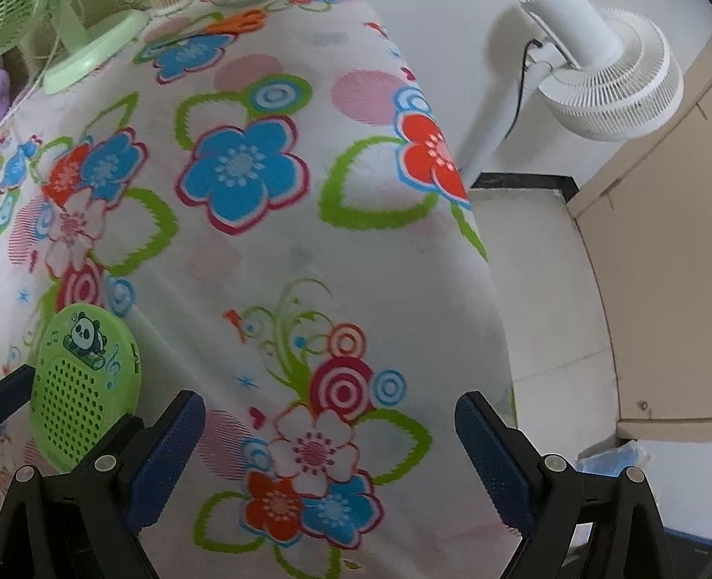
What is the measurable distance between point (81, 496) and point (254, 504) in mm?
95

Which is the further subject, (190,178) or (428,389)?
(190,178)

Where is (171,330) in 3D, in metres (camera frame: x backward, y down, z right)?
(-0.142, 0.020, -0.092)

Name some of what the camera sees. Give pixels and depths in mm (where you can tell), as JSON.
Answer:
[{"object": "speaker", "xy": [82, 387], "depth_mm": 107}, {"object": "white floor fan", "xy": [600, 70]}]

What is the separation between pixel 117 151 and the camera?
0.18 m

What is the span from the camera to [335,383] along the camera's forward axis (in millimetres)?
140

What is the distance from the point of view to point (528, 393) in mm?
848

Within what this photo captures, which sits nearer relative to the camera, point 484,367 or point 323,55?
point 484,367

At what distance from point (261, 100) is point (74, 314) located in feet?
0.58

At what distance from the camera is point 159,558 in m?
0.10

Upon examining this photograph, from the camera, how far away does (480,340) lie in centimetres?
15.0

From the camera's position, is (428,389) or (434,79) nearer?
(428,389)

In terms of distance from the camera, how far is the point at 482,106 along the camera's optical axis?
0.49 metres

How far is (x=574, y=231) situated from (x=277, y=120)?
48.58 inches

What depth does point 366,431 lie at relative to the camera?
0.442ft

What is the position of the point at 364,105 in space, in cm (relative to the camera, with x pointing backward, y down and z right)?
(-19.0, -12.2, 0.8)

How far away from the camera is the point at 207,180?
168mm

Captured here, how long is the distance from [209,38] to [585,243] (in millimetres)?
1281
